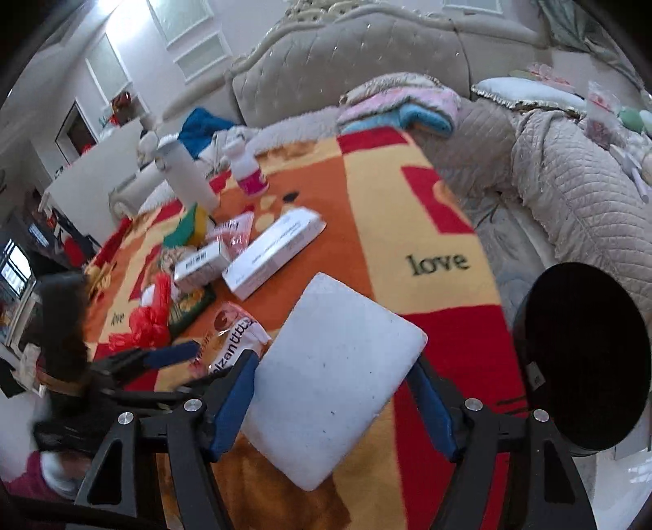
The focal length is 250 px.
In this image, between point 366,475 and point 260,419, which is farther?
point 366,475

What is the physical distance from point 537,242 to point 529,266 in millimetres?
139

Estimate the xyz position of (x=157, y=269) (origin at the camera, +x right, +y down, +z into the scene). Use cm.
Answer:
(-31.0, -3.7, 38.0)

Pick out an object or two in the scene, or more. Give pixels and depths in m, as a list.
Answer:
- white foam block (326, 428): 0.090 m
- round black bin (529, 367): 0.142 m

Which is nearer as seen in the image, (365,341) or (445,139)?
(365,341)

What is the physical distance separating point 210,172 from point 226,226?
46.42 inches

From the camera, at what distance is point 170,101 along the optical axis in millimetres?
1280

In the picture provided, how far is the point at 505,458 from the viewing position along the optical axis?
0.336 feet

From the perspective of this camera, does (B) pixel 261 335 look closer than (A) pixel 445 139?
Yes

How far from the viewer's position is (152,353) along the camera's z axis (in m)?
0.182

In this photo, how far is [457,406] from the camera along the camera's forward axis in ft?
0.235

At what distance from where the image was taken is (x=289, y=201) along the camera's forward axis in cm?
35.0

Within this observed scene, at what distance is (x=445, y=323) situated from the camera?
0.575 feet

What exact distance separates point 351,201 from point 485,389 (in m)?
0.252

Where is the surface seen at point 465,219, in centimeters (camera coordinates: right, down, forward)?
(15.1, -7.7, 24.1)

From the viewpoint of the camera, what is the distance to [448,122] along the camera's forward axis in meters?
0.684

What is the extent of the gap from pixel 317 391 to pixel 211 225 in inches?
12.65

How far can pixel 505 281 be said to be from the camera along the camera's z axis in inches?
27.26
